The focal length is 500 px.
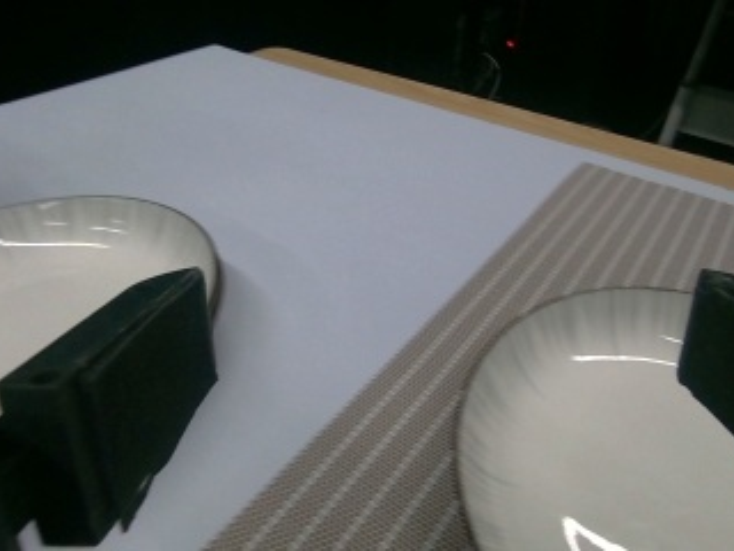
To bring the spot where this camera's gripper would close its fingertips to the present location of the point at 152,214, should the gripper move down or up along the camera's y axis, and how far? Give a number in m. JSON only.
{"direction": "up", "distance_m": 0.040}

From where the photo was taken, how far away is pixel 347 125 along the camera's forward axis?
1.485 feet

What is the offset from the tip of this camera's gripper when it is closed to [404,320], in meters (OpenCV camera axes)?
(0.003, 0.017, 0.149)

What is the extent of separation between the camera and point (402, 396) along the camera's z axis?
0.731ft

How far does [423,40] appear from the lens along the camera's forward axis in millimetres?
1479

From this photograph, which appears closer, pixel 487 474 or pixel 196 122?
pixel 487 474

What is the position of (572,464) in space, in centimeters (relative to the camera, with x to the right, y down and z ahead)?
(8.2, 7.6, 19.2)

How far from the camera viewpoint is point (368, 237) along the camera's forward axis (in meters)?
0.32

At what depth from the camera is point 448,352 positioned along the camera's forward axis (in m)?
0.24

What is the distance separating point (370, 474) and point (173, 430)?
13.6cm

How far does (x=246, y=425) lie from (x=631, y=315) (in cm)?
18.6

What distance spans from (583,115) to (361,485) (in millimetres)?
1667

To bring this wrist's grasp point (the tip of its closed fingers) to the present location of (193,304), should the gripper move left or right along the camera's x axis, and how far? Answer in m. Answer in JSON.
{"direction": "left", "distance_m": 0.045}

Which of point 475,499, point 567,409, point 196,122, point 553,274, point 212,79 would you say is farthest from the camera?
point 212,79

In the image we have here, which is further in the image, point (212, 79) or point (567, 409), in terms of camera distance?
point (212, 79)

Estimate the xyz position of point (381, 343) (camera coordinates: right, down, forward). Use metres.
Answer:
(0.008, 0.034, 0.249)

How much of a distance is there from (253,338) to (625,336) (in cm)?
18.2

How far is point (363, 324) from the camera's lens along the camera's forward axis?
0.26 meters

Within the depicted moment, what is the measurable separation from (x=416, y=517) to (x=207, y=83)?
496mm

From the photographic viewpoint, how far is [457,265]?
293mm

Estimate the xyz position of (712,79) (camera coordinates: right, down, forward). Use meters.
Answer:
(0.967, -0.550, 1.316)

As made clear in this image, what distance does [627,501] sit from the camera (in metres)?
0.18

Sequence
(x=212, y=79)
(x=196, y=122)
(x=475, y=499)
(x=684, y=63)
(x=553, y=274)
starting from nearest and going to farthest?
(x=475, y=499) < (x=553, y=274) < (x=196, y=122) < (x=212, y=79) < (x=684, y=63)

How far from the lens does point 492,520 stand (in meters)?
0.17

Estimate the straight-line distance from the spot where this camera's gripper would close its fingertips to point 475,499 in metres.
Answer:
0.09

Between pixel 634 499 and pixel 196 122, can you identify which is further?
pixel 196 122

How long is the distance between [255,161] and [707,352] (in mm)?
367
